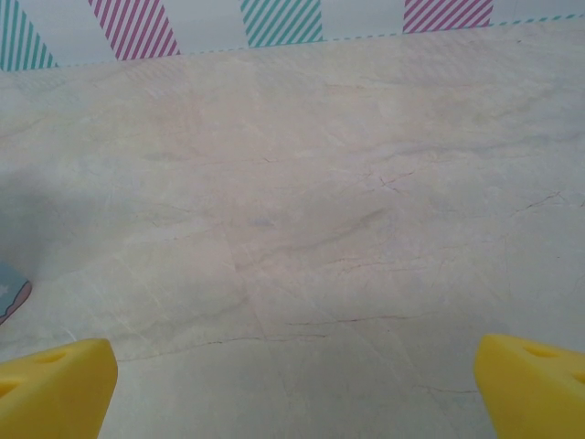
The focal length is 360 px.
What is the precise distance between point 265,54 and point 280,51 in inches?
0.63

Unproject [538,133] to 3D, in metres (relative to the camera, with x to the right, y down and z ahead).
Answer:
(0.172, -0.060, 0.244)

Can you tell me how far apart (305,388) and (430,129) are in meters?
0.20

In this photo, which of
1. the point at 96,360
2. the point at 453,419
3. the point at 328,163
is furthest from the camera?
the point at 328,163

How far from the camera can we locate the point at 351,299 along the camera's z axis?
184 millimetres

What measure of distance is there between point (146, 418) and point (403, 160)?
211mm

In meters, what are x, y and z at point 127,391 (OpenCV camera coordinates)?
(-0.077, 0.081, 0.170)

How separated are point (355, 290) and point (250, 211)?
87 mm

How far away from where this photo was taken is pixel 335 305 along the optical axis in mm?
184

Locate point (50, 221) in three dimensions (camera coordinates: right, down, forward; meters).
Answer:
(-0.172, 0.001, 0.258)

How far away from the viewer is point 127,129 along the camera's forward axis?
0.32 m

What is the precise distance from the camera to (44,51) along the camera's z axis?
455 millimetres

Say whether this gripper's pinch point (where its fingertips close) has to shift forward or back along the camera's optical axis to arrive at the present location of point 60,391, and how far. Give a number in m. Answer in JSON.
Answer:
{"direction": "back", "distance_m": 0.018}

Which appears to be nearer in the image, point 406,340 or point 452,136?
point 406,340

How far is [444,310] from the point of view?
173 millimetres

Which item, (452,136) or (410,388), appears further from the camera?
(452,136)

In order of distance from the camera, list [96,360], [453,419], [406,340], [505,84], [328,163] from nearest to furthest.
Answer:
[96,360]
[453,419]
[406,340]
[328,163]
[505,84]

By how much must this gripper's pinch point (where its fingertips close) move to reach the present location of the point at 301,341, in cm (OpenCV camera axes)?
(0.5, 2.3, 8.1)

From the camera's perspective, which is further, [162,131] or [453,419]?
[162,131]

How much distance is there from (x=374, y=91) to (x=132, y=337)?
261mm

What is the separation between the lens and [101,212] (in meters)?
0.26

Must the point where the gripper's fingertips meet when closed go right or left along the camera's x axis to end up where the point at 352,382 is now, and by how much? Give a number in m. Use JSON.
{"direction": "right", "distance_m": 0.027}

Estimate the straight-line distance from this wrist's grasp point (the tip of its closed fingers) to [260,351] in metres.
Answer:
0.09

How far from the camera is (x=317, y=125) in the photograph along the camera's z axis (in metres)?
0.29

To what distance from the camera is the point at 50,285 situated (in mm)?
219

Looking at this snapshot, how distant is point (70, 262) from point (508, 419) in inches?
9.49

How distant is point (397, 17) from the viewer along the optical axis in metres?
0.38
